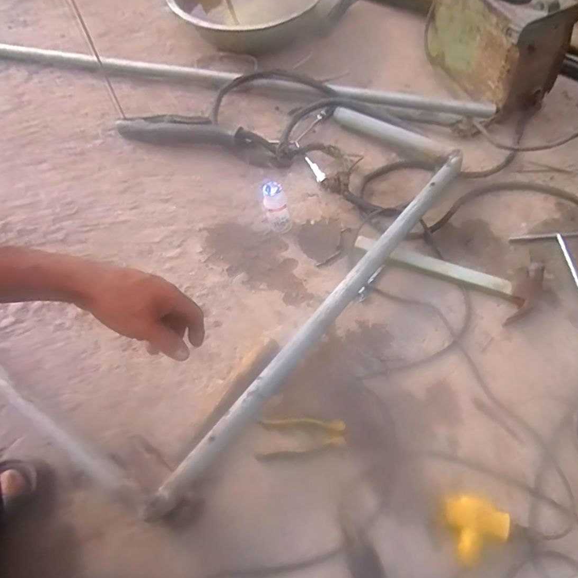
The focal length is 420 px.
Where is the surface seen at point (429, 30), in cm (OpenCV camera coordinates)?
(34.0, -59.6, 107.7)

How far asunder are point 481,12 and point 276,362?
0.814m

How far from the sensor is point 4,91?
1190 millimetres

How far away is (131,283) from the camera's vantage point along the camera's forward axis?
44.8cm

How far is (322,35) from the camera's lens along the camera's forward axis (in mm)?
1249

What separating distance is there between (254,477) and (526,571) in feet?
1.307

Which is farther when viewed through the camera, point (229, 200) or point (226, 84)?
point (226, 84)

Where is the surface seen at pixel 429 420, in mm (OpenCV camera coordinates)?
(222, 209, 625)

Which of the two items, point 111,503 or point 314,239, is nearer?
point 111,503

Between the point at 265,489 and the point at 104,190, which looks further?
the point at 104,190

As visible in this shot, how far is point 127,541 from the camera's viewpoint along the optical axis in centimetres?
58.3

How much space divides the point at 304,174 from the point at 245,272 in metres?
0.262

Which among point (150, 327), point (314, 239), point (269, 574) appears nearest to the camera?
point (150, 327)

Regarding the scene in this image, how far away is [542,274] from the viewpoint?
0.716 metres

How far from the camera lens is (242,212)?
90.4 centimetres

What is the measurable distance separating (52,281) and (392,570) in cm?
52.6

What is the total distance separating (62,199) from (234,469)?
0.686 metres

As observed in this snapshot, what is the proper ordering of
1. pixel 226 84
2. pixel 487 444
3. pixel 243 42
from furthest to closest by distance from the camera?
pixel 243 42
pixel 226 84
pixel 487 444

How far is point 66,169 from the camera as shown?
1.031 metres

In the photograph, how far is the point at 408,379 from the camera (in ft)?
2.176

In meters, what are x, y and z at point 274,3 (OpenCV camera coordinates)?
(-0.025, -0.763, 1.312)

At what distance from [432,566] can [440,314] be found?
39.5 centimetres

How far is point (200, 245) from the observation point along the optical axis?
2.840 feet
